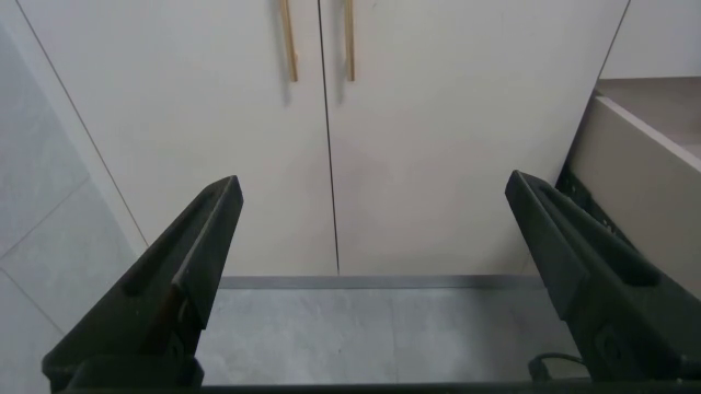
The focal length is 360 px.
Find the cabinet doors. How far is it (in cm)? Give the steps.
Location: (438, 131)
Endpoints: (330, 137), (572, 137)
Span in the image = 572 - 330 = 242 px
True span ≈ 38.8 cm
Depth = focal length × true span / span in the image = 360 × 38.8 / 242 = 57.7 cm
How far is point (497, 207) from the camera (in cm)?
66.7
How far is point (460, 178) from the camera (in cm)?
62.7
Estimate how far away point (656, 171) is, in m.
0.45
